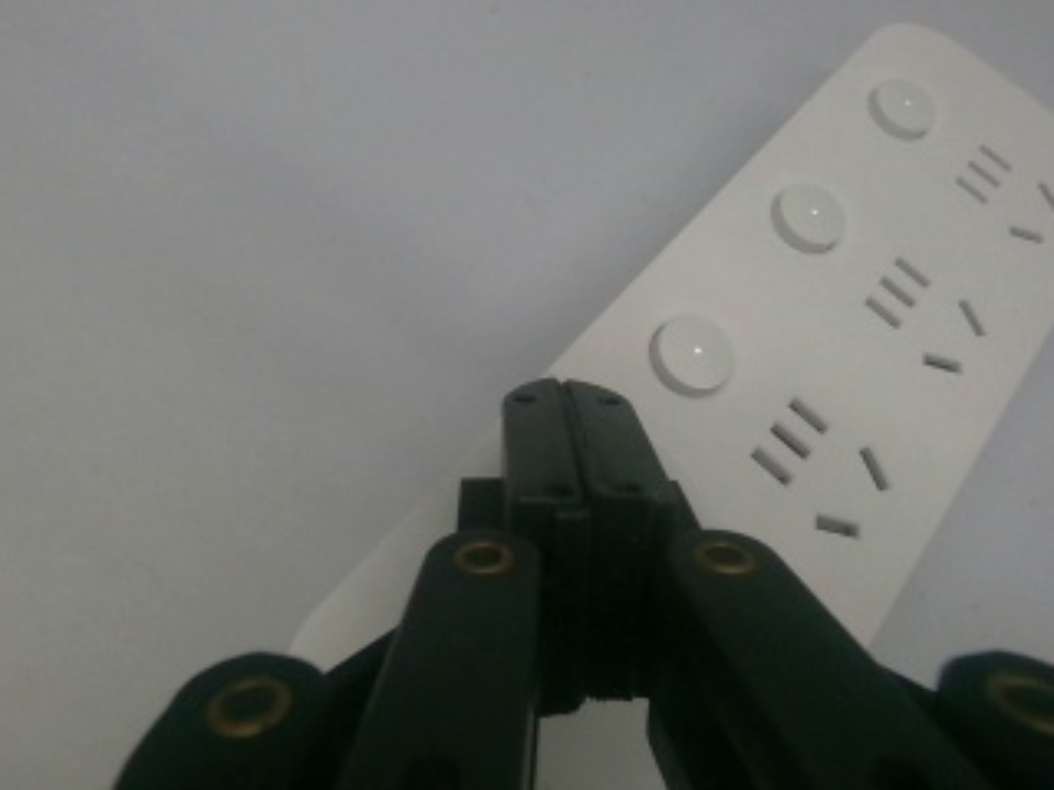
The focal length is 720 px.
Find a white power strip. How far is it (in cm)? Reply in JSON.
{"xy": [841, 314], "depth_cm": 14.1}
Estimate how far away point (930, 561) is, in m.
0.157
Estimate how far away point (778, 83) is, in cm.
20.4
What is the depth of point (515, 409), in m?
0.095
